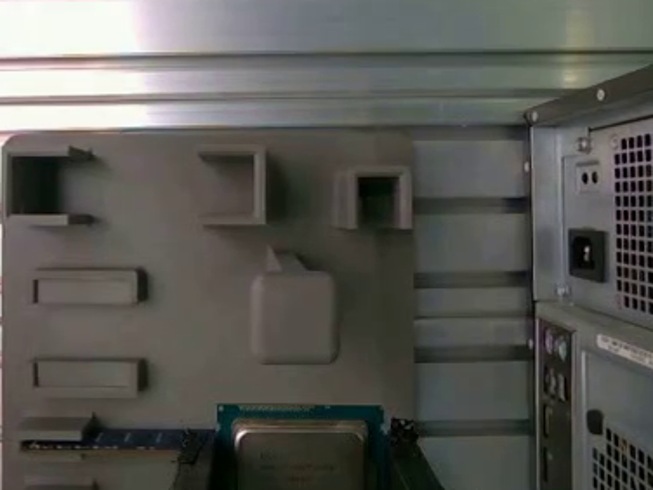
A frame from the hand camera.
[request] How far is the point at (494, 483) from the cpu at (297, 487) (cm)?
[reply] 26.7
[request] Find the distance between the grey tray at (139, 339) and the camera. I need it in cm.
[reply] 36.0
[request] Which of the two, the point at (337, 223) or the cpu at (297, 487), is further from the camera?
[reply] point at (337, 223)
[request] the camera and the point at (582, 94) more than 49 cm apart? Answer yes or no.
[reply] no
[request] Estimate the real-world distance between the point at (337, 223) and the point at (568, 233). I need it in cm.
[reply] 11.6
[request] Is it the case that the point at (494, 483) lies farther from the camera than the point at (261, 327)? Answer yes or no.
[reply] yes
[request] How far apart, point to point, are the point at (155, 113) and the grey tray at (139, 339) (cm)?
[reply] 12.1
